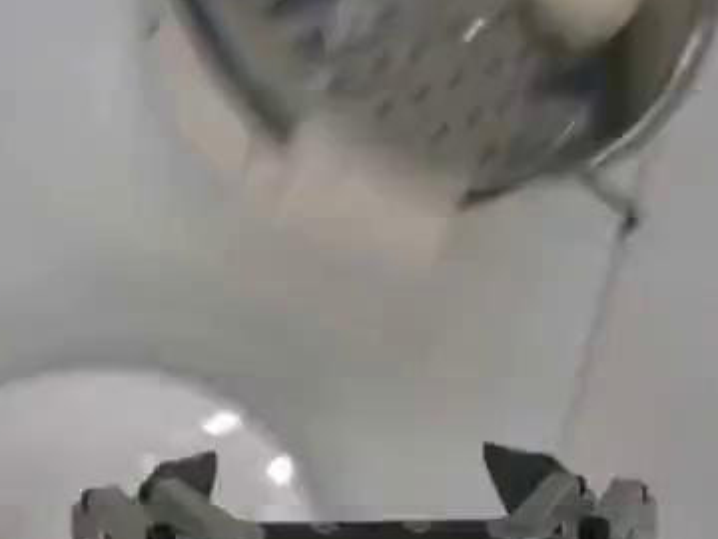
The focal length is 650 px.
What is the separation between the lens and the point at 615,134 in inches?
13.63

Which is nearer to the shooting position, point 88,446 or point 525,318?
point 88,446

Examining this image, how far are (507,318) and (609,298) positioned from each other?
108mm

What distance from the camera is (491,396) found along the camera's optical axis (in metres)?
0.539

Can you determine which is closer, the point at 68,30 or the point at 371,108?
the point at 371,108

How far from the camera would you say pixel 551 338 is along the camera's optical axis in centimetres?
56.8

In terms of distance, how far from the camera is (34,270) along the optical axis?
403mm

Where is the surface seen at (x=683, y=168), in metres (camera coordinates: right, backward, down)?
(0.294, -0.612, -0.091)

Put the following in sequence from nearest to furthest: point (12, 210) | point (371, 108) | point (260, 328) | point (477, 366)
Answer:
1. point (371, 108)
2. point (12, 210)
3. point (260, 328)
4. point (477, 366)

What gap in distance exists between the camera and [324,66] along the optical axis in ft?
1.109

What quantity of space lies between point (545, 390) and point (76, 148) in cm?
41.4

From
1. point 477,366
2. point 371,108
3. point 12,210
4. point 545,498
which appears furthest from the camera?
point 477,366

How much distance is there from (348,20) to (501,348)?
1.004ft

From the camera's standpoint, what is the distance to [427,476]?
0.510 meters

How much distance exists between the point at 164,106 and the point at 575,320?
15.07 inches

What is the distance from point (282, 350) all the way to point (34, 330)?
16.6 centimetres

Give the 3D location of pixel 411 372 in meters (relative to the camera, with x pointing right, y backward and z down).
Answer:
(0.041, -0.510, 0.081)

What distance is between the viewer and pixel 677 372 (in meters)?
0.536

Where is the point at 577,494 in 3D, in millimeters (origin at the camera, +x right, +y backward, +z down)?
(49, -146, 51)

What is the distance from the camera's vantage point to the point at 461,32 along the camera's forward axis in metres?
0.376

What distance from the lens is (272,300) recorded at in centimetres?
46.7

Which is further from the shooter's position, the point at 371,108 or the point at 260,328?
the point at 260,328

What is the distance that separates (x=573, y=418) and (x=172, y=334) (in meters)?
0.351
